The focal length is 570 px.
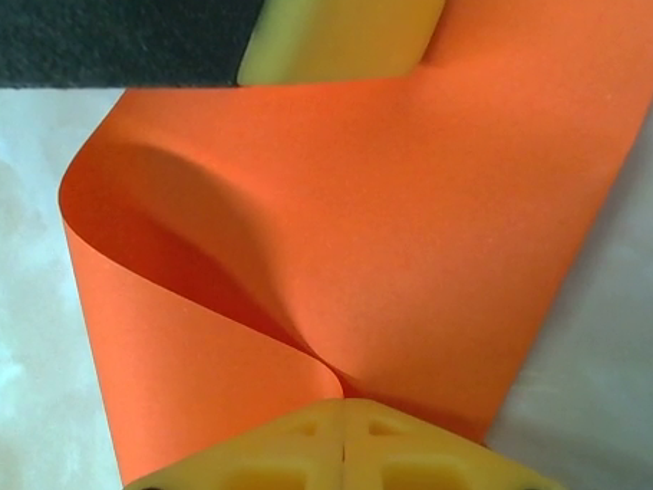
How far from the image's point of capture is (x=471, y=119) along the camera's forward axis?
0.09 meters

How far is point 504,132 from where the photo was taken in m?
0.08

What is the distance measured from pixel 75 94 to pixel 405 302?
91 mm

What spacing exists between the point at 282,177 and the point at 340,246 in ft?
0.05

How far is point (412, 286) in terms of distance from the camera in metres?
0.09

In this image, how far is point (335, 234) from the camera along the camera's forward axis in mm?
97

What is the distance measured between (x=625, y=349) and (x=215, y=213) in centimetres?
7.2

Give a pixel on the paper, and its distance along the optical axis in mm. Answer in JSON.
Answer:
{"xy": [458, 194], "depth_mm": 87}

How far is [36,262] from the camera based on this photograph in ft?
0.44

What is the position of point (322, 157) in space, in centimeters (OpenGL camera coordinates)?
(-0.1, 1.5, -9.7)

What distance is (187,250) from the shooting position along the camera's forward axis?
11.0 centimetres

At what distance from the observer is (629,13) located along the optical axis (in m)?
0.07

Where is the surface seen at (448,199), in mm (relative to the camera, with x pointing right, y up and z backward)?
(19, 7, -88)

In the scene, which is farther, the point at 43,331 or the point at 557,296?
the point at 43,331

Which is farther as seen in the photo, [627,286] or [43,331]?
[43,331]

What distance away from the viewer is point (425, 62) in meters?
0.09

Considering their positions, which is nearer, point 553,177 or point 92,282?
point 553,177

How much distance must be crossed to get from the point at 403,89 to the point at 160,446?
0.08m
